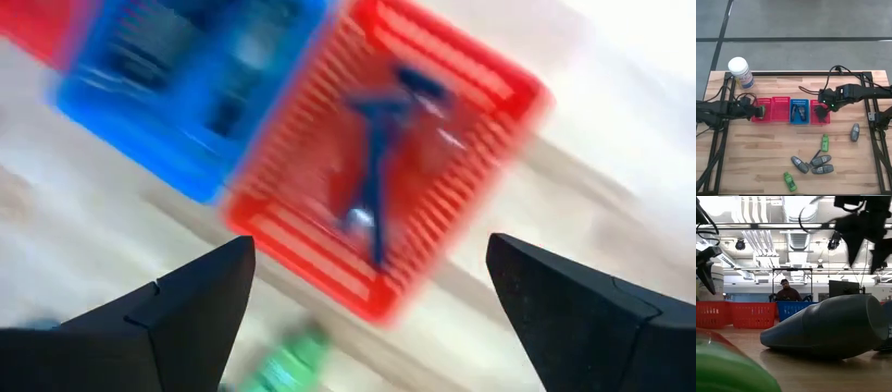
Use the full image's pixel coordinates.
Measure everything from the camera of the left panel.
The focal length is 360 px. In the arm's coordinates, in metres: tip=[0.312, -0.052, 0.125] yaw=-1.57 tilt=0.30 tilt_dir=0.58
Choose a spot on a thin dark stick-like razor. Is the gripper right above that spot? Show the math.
Thin dark stick-like razor: pixel (374, 178)
Going straight down, the gripper lands at: (393, 200)
Gap right in the picture ≈ -0.013 m
Gap up in the picture ≈ 0.014 m
Picture right, in the arm's axes = (cos(yaw), sin(yaw)) = (cos(-1.57), sin(-1.57)) = (0.001, -1.000)
Picture up, in the arm's axes = (-sin(yaw), cos(yaw)) = (1.000, 0.001)
Move = gap right × picture right + gap up × picture up = -0.013 × (0.001, -1.000) + 0.014 × (1.000, 0.001) = (0.014, 0.013) m
Target = tip + move = (0.312, -0.052) + (0.014, 0.013) = (0.326, -0.039) m
Length of the move = √(0.014² + 0.013²) = 0.019 m
Lined up (within 0.02 m)? 0.019 < 0.02, so yes
